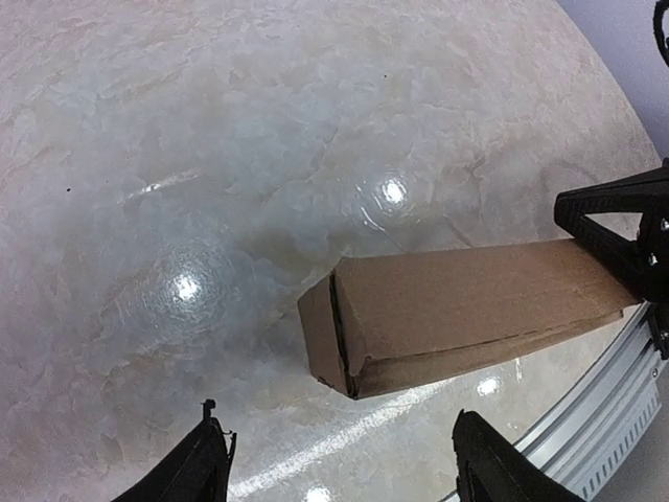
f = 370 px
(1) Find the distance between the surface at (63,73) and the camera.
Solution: 227 millimeters
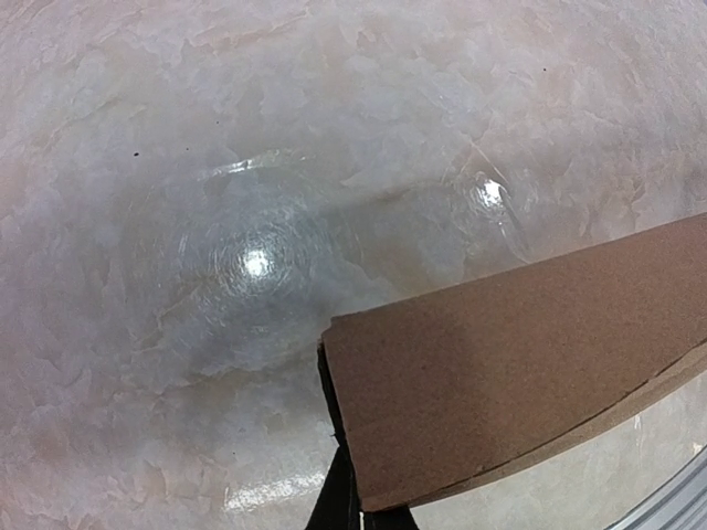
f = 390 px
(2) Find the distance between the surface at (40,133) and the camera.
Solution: 185 millimeters
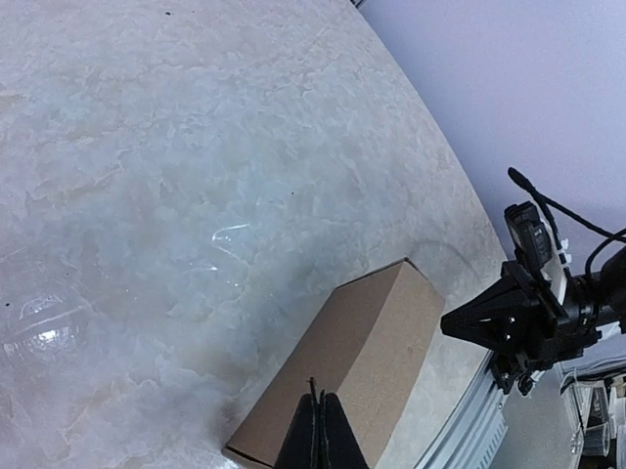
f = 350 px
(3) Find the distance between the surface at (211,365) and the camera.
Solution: 233 millimeters
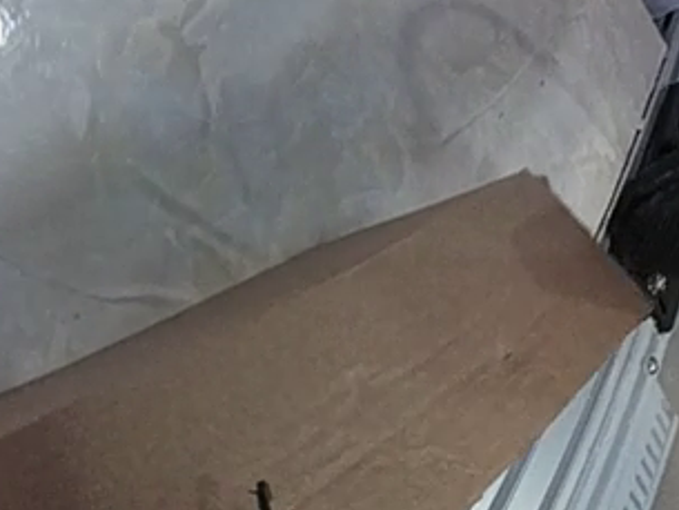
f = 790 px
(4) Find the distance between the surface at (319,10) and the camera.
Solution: 299 millimeters
